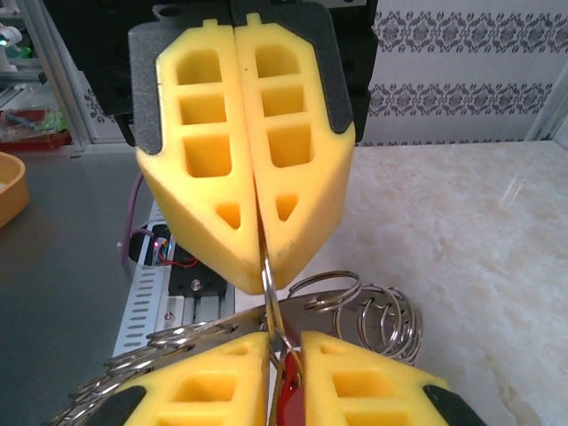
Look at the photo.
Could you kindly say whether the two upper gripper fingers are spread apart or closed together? Closed together
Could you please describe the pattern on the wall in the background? The wall has horizontal bands of dark, ornate decorative motifs on a pale background.
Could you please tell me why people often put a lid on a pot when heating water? A lid traps heat and steam, so the water boils sooner and less energy is wasted.
please estimate depth for pixel 522,128
Answer in inches. ~32.4 inches.
Pixel 246,295 or pixel 306,41, farther from camera? Pixel 246,295.
Estimate the camera's range to the thin silver strip at pixel 266,292. Answer in inches. ~3.1 inches.
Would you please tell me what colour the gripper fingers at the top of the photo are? Yellow
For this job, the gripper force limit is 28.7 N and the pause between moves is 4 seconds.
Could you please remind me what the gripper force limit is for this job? The gripper force limit is 28.7 N.
